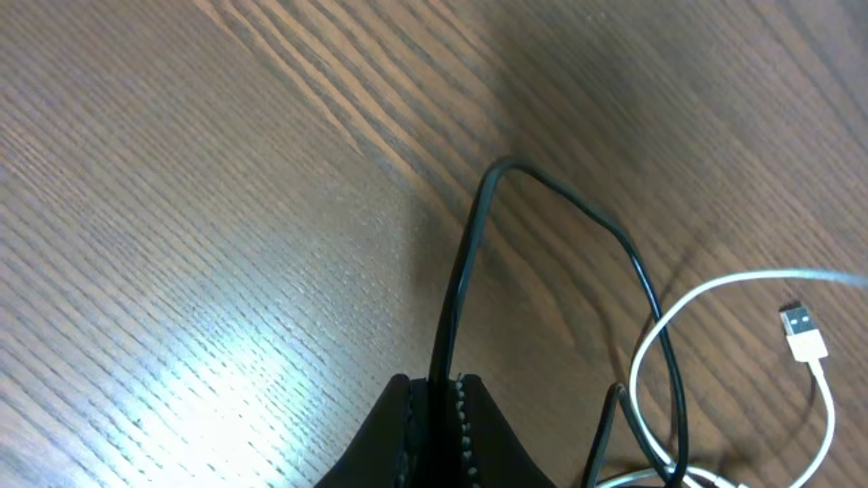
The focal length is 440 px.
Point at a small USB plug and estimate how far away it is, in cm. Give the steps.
Position in the image: (803, 334)
Endpoints: (790, 303), (813, 360)
Apparent size = sqrt((813 - 790)**2 + (360 - 303)**2) = 61 px
True size ~ 3.2 cm
Depth = focal length * true size / apparent size = 440 * 3.2 / 61 = 23.1 cm
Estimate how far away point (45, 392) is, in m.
0.181
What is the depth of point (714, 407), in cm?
22.3
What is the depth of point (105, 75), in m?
0.187
